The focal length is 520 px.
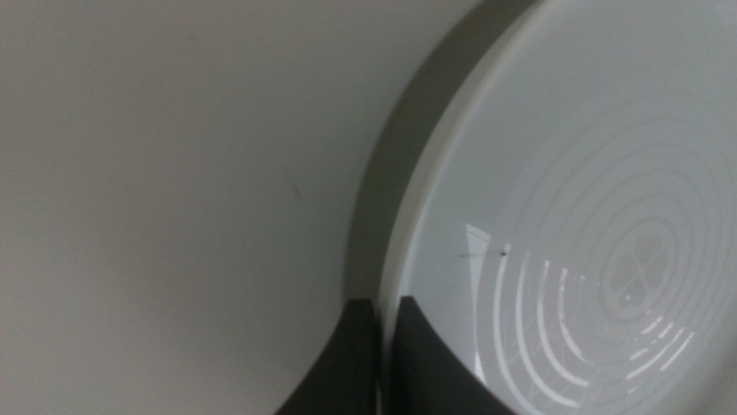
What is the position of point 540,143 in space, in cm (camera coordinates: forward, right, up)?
(18.5, 6.1, 2.3)

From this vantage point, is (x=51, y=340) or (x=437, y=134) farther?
(x=437, y=134)

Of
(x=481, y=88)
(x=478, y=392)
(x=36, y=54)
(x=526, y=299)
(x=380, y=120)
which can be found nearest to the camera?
(x=478, y=392)

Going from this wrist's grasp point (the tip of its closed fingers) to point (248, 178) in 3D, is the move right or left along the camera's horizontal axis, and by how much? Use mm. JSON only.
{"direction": "left", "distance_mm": 37}

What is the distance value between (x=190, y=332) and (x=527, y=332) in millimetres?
123

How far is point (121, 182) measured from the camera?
137 millimetres

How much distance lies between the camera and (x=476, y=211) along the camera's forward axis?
0.18 m

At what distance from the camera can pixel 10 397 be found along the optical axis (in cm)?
13.6

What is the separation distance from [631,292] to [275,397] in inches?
7.02

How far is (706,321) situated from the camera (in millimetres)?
219

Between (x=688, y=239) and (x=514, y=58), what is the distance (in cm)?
10.9

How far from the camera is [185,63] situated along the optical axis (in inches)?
5.42

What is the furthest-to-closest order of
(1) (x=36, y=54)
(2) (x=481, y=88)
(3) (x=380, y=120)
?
(2) (x=481, y=88) > (3) (x=380, y=120) > (1) (x=36, y=54)

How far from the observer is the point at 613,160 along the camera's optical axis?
0.20 meters

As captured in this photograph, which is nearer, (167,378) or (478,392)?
(478,392)

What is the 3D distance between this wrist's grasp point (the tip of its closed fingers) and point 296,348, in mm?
45

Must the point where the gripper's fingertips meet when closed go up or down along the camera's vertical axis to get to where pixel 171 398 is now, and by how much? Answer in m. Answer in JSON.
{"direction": "down", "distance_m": 0.022}

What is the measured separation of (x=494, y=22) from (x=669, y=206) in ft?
0.37

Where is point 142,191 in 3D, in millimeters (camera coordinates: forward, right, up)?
(138, -60, 4)

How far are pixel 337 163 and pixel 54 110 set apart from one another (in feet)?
0.24

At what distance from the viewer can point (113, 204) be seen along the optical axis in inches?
5.38

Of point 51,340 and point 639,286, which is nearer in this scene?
point 51,340

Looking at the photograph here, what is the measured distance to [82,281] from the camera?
13.7cm

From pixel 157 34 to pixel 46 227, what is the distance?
0.186 ft

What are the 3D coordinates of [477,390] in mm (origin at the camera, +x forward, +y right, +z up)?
(80, 17, -28)

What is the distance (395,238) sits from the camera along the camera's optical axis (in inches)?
7.16

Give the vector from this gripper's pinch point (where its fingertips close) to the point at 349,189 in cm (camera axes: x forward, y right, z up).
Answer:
(3.4, -0.9, 3.6)
